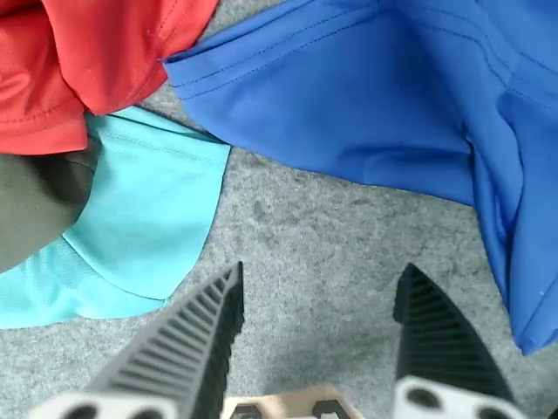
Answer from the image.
Q: How far from the surface at (400,192) is the teal shirt near (131,236)?
A: around 15.6 cm
Q: How far from the surface at (119,307) is the surface at (127,168)?
A: around 7.7 cm
Q: How far from the surface at (533,38) is the surface at (447,389)?
A: around 20.4 cm
Q: How far from the surface at (315,135) is the surface at (203,299)?
A: around 13.4 cm
Q: How far off is the teal shirt near (131,236) from whoever took this picture?
A: around 21.9 cm
